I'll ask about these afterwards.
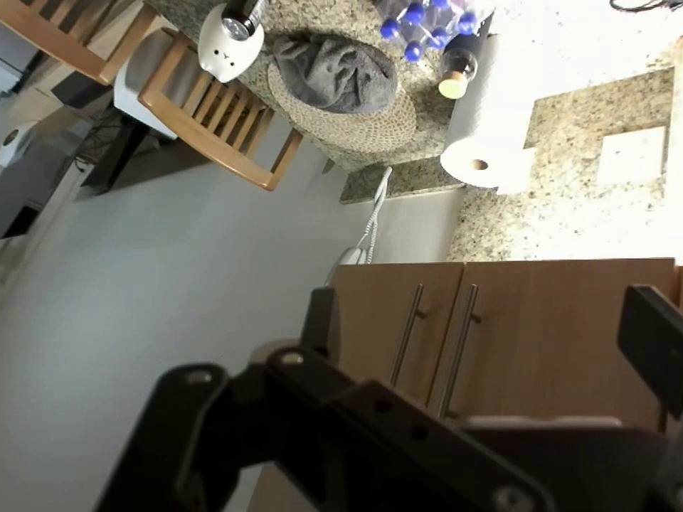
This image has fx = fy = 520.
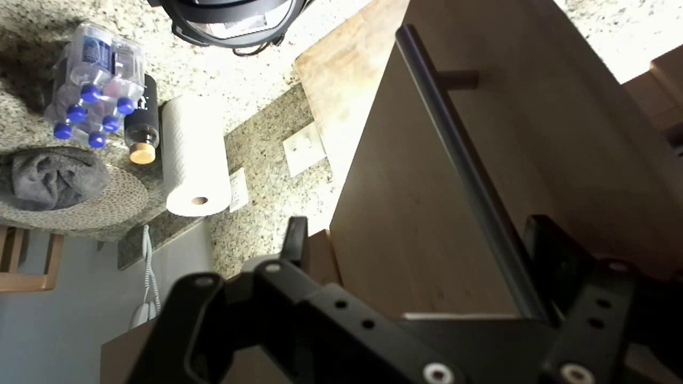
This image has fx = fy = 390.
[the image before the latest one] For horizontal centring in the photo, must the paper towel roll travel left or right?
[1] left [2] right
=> [1] left
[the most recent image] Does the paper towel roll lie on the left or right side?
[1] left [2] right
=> [1] left
